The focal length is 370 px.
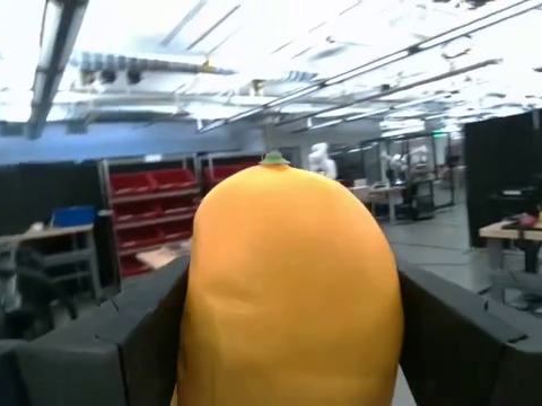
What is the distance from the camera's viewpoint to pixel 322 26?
398.1 cm

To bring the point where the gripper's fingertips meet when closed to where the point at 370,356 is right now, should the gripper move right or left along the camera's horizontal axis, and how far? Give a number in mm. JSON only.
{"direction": "right", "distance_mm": 18}

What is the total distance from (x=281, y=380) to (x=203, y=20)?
4189 millimetres

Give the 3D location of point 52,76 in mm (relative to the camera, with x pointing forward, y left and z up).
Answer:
(2746, 1720, 1000)

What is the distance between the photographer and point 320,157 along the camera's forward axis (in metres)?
3.588

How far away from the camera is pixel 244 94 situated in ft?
17.504

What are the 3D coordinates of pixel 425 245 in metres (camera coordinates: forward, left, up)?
(4.428, -1.811, -0.501)

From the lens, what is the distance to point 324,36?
13.820 feet

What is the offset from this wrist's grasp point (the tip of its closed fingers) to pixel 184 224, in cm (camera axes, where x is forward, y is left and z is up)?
(447.1, 110.6, -26.1)

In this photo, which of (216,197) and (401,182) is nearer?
(216,197)

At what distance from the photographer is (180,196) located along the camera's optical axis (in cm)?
464.1

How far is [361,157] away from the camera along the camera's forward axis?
528.3 centimetres

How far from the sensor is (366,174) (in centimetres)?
527.1

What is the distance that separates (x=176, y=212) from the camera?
4559 mm

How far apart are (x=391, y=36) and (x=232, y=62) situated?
6.191ft

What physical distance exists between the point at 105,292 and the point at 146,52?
2756mm

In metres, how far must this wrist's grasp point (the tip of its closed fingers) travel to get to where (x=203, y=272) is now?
0.033

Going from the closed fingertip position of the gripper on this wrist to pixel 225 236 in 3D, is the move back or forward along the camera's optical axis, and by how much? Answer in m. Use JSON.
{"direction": "back", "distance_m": 0.026}

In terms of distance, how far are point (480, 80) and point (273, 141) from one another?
9.259 feet

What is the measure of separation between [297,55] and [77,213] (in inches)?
128.24

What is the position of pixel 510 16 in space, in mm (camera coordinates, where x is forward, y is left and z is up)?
(3660, -2304, 1801)

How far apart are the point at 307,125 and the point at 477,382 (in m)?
5.558

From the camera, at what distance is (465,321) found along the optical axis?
6.9 centimetres

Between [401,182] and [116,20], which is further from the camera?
[401,182]

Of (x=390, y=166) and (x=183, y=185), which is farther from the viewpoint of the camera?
(x=390, y=166)

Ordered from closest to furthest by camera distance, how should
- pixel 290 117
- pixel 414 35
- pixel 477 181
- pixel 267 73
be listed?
pixel 477 181 → pixel 414 35 → pixel 267 73 → pixel 290 117

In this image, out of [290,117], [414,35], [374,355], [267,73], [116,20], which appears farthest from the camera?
[290,117]
